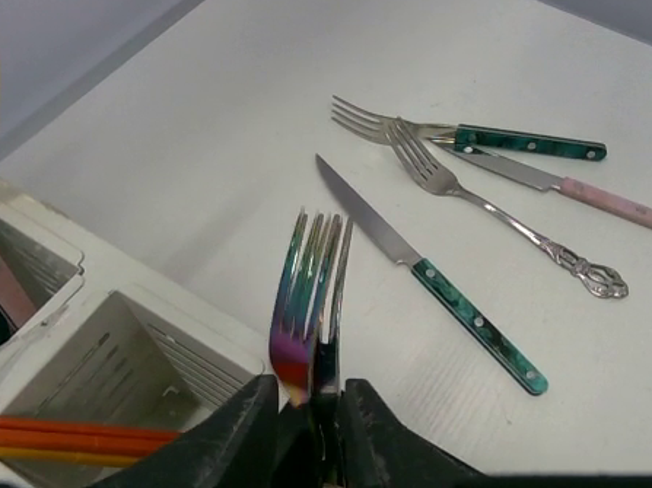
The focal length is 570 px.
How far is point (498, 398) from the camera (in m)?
0.34
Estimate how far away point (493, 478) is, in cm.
3.5
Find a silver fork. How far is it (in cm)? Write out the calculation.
Location: (435, 178)
Edge pixels: (387, 136), (616, 297)
Size in the image = sqrt((616 - 387)^2 + (297 - 136)^2) = 280 px
Actual size ≈ 20.2 cm
Distance from the camera = focal length * actual size / size in the image = 570 * 20.2 / 280 = 41.1 cm
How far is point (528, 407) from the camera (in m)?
0.34
